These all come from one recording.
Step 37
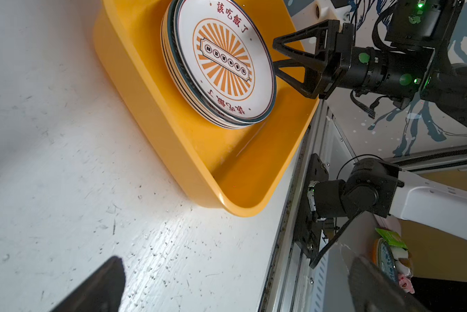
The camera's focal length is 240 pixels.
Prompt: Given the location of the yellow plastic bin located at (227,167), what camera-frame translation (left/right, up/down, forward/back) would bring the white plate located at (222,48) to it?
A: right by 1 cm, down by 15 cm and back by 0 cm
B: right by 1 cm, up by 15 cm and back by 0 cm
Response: A

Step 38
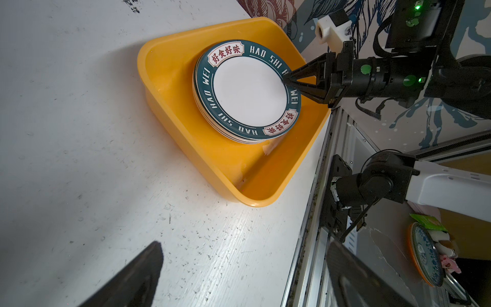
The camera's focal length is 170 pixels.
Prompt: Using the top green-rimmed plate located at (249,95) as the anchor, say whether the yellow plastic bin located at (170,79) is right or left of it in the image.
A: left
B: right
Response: A

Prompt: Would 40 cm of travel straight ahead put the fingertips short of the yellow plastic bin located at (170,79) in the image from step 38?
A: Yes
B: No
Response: B

